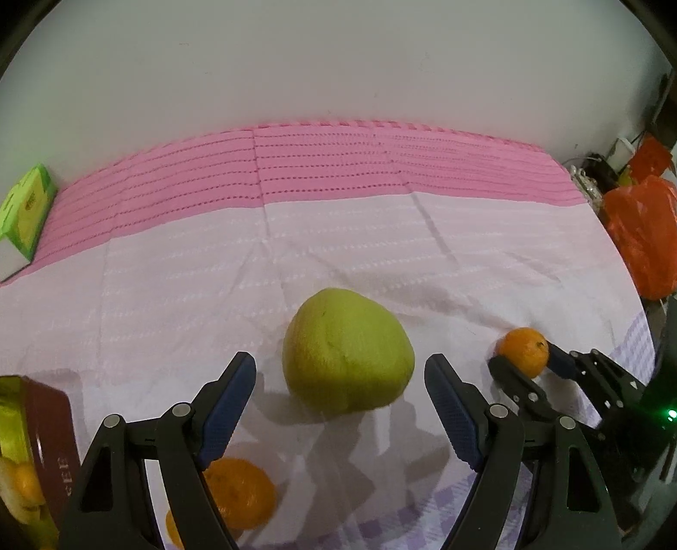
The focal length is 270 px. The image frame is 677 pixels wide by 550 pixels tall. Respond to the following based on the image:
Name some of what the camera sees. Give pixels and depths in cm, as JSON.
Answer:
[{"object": "green fruit", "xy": [347, 350], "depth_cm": 10.2}]

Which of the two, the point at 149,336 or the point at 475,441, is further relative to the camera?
the point at 149,336

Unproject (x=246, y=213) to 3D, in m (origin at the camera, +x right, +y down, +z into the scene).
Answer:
(-0.077, -0.052, 0.211)

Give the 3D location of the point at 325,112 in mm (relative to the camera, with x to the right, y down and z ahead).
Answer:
(-17, -211, 299)

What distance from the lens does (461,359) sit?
6.70 inches

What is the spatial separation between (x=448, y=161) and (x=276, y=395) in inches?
13.02

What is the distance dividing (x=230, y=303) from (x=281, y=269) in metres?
0.044

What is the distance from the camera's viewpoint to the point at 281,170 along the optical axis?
247 mm

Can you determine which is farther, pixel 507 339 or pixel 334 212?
pixel 334 212

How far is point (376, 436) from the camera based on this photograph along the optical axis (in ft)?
0.448

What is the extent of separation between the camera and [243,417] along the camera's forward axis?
0.132 meters

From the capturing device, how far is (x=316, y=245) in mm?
204

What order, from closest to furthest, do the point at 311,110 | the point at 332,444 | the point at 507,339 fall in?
1. the point at 332,444
2. the point at 507,339
3. the point at 311,110

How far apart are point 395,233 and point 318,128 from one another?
0.177 meters

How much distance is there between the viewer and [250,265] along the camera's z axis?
186 millimetres

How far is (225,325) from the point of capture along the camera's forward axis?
0.160 meters

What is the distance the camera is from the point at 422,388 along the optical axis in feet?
0.512

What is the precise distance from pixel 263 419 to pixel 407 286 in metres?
0.137
